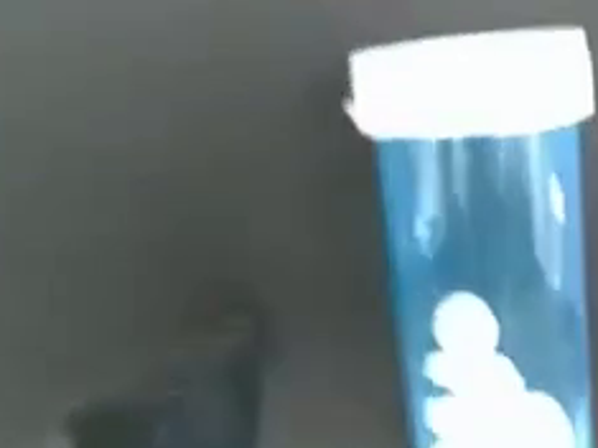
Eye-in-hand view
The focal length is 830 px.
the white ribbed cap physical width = 1 cm.
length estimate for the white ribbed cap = 3 cm.
